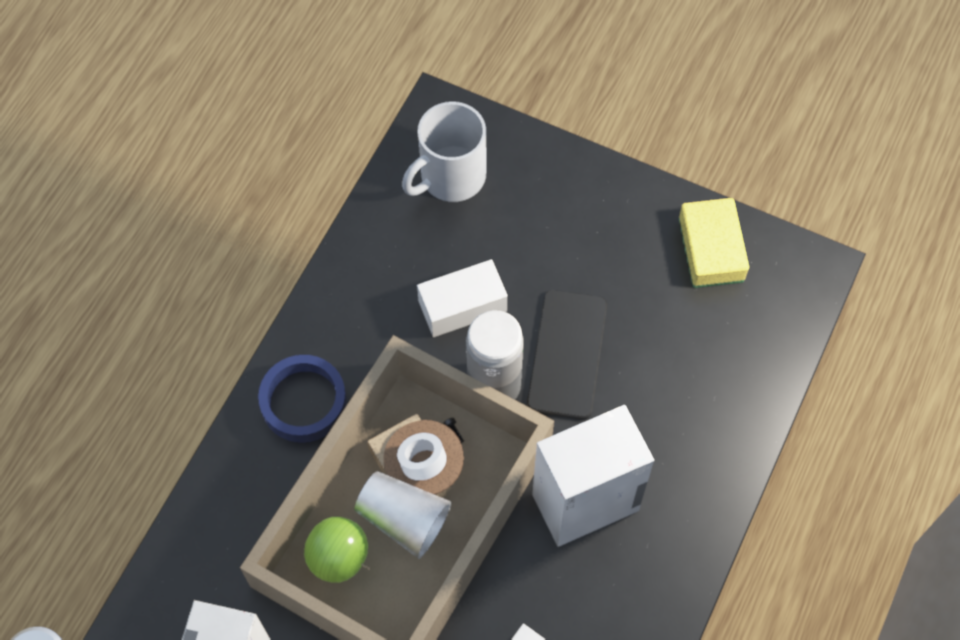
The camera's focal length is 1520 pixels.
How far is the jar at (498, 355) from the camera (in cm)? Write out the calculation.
Actual size ≈ 5.7 cm
Edges: (467, 355), (521, 355)
Size in the image = 521 - 467 = 54 px
Distance = focal length · actual size / size in the image = 1520 · 5.7 / 54 = 160.4 cm
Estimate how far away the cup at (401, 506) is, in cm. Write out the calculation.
Actual size ≈ 5.7 cm
Edges: (388, 535), (412, 486)
Size in the image = √((412 - 388)² + (535 - 486)²) = 55 px
Distance = focal length · actual size / size in the image = 1520 · 5.7 / 55 = 157.5 cm
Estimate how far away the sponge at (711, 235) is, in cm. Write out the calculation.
Actual size ≈ 9.9 cm
Edges: (705, 201), (721, 284)
Size in the image = √((721 - 705)² + (284 - 201)²) = 85 px
Distance = focal length · actual size / size in the image = 1520 · 9.9 / 85 = 177.0 cm
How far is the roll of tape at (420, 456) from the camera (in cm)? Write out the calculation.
Actual size ≈ 4.9 cm
Edges: (401, 466), (442, 446)
Size in the image = √((442 - 401)² + (466 - 446)²) = 46 px
Distance = focal length · actual size / size in the image = 1520 · 4.9 / 46 = 161.9 cm
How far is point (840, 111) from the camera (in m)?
2.829
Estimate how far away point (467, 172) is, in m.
1.758
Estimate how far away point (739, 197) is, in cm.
275.3
